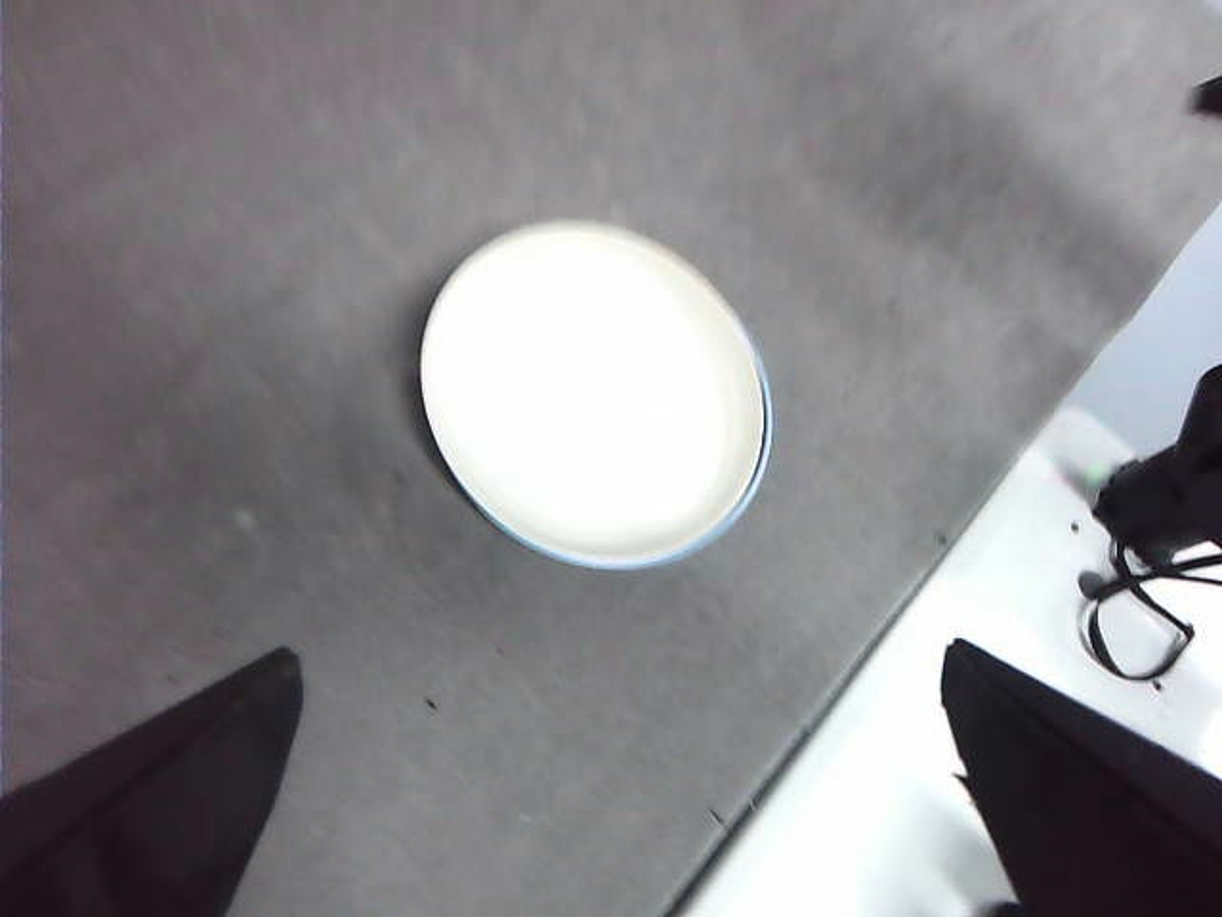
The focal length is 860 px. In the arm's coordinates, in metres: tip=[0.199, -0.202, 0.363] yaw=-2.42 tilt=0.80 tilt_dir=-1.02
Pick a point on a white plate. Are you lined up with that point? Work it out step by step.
White plate: at (590, 392)
Where the gripper would land if lowered vertically: (510, 806)
Gap right in the picture ≈ 0.036 m
Gap up in the picture ≈ 0.227 m
Picture right, in the arm's axes = (cos(yaw), sin(yaw)) = (cos(-2.42), sin(-2.42)) = (-0.751, -0.661)
Picture up, in the arm's axes = (-sin(yaw), cos(yaw)) = (0.661, -0.751)
Move = gap right * picture right + gap up * picture up = 0.036 * (-0.751, -0.661) + 0.227 * (0.661, -0.751) = (0.123, -0.194) m
New position = tip + move = (0.199, -0.202) + (0.123, -0.194) = (0.322, -0.396) m
Distance to move = sqrt(0.123^2 + (-0.194)^2) = 0.230 m
Lined up (within 0.02 m)? 0.230 >= 0.02, so no
